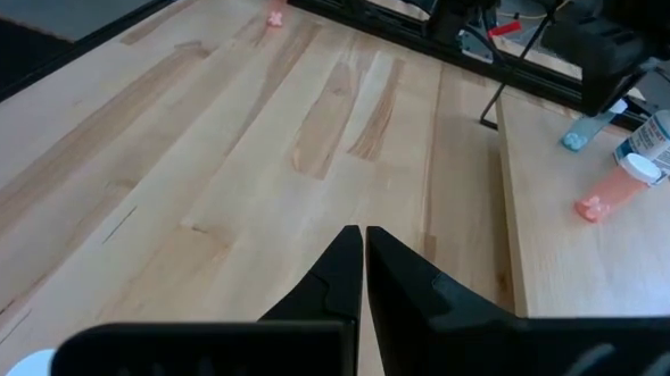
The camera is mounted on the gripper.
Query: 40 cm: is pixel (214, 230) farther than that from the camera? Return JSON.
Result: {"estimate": false}
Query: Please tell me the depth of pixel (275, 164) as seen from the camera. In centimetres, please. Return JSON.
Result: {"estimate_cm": 34.0}
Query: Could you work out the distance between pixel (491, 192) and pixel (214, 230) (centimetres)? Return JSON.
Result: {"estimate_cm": 27.8}
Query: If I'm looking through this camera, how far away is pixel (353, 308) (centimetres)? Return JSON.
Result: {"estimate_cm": 6.3}
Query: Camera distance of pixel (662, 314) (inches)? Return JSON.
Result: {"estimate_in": 10.6}
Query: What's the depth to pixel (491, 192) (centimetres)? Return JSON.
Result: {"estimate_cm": 39.0}
